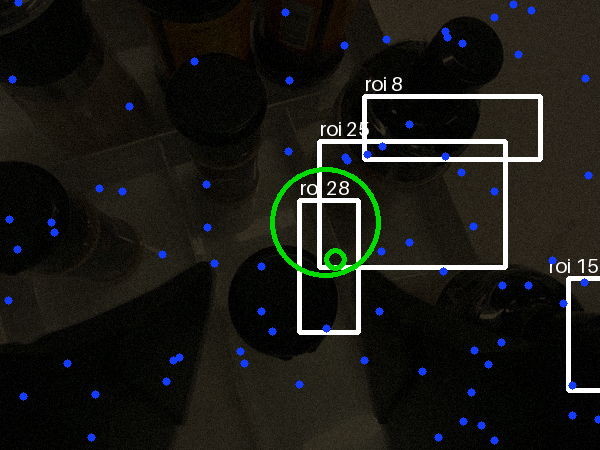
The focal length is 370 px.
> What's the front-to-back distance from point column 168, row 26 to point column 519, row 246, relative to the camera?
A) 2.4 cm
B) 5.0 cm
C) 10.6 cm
C
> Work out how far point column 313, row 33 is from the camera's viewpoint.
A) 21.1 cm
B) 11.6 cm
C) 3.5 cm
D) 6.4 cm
A
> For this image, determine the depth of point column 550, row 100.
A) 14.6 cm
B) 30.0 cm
B
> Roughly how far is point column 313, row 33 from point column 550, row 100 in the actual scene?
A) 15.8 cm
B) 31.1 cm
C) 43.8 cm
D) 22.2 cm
D
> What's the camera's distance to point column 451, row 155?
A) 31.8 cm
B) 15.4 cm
B
